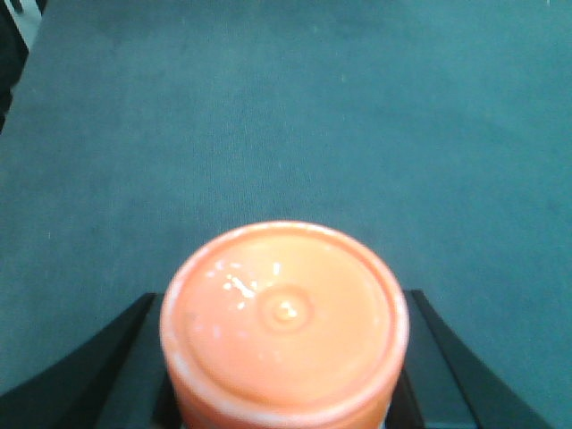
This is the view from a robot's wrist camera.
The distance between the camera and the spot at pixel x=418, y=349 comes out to nine centimetres.
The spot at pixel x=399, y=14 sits seventy-one centimetres from the camera.
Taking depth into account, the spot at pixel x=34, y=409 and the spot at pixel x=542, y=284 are forty-seven centimetres apart.
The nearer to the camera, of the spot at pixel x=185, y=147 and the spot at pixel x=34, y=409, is the spot at pixel x=34, y=409.
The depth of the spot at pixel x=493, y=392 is eight centimetres.
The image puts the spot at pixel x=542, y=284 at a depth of forty-three centimetres.
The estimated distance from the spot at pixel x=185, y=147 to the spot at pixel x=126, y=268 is seventeen centimetres.
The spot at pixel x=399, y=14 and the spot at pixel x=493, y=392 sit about seventy-four centimetres from each other.
